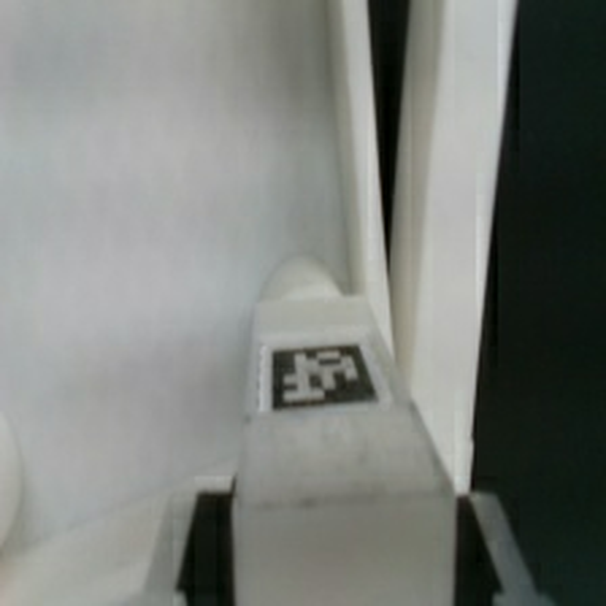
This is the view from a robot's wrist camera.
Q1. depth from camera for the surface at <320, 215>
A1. Around 14.6 centimeters.

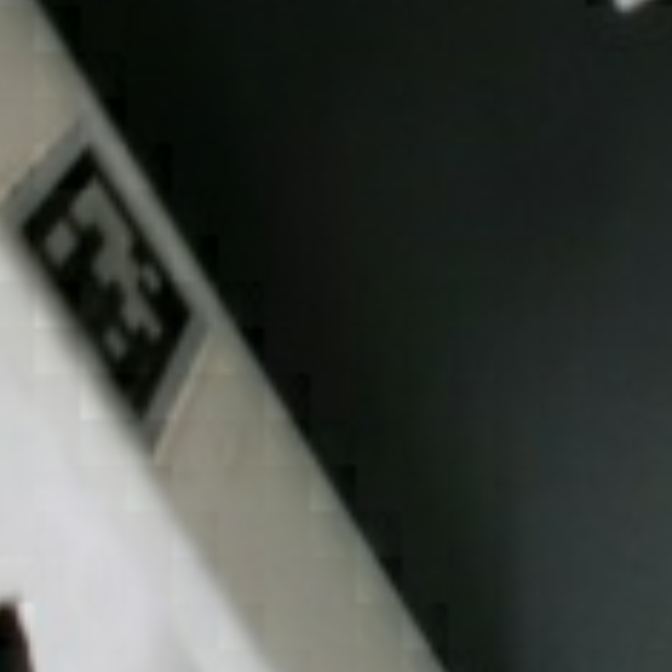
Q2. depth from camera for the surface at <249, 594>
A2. Around 11.5 centimeters.

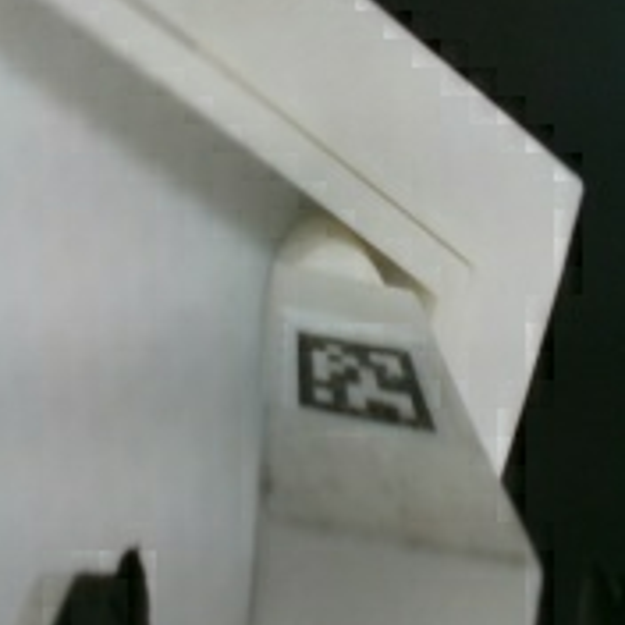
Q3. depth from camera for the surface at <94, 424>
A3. Around 15.7 centimeters.

